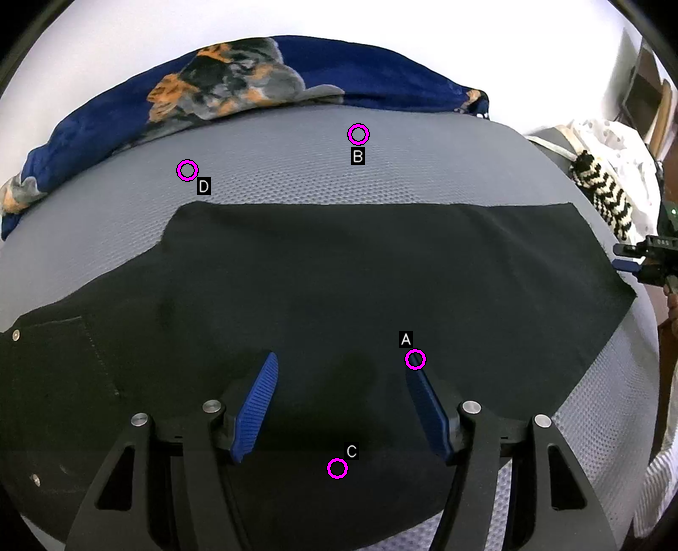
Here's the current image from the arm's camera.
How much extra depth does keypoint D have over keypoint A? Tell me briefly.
About 12.4 centimeters.
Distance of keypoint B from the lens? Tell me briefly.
Estimated at 28.8 centimeters.
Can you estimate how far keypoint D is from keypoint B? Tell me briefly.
I get 20.8 centimeters.
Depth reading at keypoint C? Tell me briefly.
Depth: 10.1 centimeters.
